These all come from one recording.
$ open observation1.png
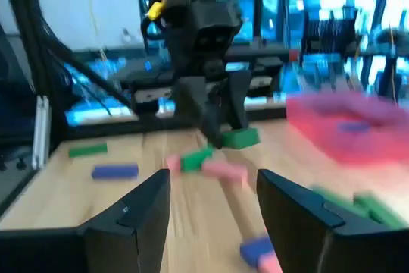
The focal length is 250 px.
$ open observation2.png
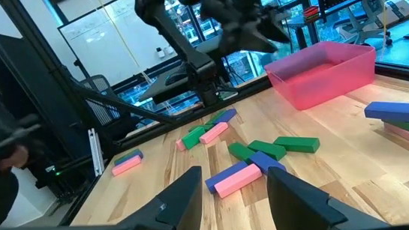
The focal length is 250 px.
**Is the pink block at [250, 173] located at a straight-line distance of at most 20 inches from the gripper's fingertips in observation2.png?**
yes

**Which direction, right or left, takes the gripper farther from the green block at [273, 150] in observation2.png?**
left

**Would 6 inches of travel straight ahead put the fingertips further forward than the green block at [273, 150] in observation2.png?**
no

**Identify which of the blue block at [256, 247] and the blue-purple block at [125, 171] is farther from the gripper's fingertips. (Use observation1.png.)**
blue-purple block

